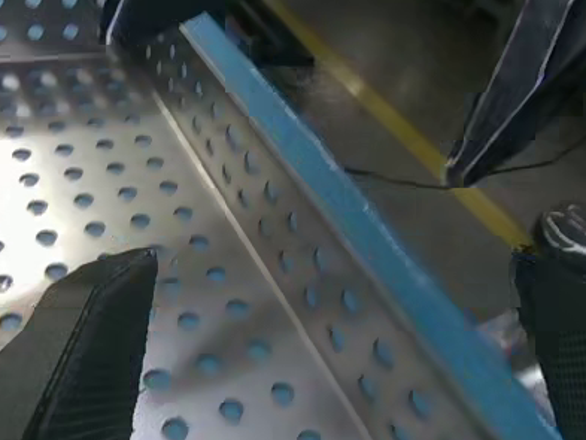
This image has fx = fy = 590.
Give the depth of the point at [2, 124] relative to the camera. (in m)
0.215 meters
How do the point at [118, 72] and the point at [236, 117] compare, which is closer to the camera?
the point at [236, 117]
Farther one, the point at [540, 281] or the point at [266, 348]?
the point at [266, 348]
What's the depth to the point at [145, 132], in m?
0.231 meters
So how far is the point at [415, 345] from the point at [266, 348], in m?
0.048 meters
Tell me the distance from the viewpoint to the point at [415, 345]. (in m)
0.138 meters
